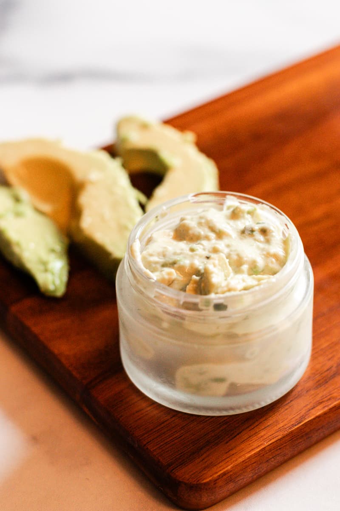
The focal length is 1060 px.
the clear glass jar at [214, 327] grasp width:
0.071 m
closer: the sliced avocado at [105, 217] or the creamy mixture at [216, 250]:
The creamy mixture
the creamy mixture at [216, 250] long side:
0.053 m
